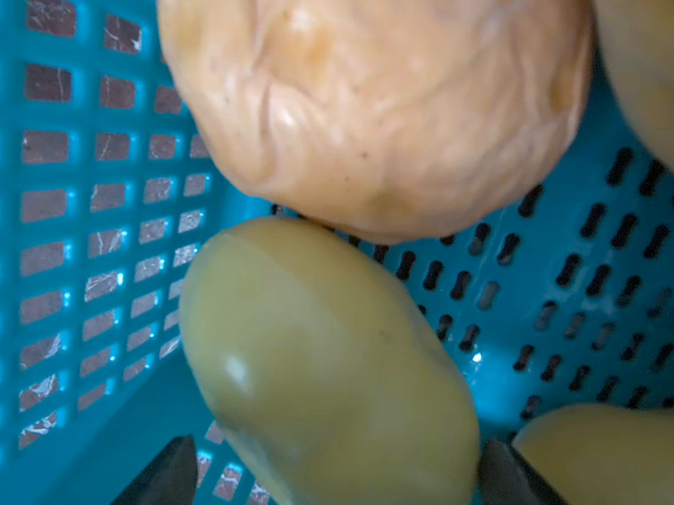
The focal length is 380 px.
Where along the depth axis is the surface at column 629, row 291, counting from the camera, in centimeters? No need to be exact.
12 cm
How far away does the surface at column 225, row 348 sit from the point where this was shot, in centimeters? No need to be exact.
8 cm
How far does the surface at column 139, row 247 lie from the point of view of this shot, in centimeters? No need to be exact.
10 cm
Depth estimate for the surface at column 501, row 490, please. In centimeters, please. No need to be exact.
8 cm
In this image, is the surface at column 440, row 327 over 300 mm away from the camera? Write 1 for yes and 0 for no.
0
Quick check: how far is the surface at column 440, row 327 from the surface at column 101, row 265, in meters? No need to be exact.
0.10 m
